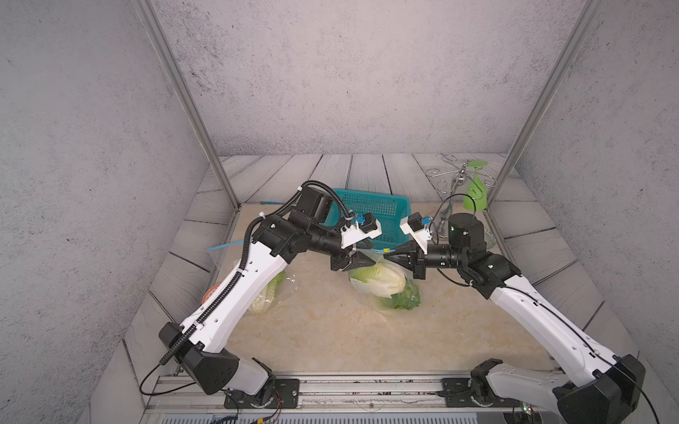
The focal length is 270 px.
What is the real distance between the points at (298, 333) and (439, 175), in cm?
71.8
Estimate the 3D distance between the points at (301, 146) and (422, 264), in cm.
70.8
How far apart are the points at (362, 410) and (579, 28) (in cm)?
121.4
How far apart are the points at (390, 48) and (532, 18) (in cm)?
39.6
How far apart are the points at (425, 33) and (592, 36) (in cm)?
45.2
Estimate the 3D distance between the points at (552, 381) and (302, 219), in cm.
56.0
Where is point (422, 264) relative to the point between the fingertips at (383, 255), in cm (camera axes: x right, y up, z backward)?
7.4, -0.9, 7.9
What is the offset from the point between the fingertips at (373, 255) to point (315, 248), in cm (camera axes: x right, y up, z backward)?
-13.0, 2.6, 8.2
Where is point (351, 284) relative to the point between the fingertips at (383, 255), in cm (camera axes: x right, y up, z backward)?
-7.8, -10.5, -15.0
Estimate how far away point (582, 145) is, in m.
0.77
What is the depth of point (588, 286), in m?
0.76
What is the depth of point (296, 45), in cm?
79.8
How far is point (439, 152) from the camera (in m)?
1.08
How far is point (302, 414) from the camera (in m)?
0.72
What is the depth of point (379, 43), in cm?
79.3
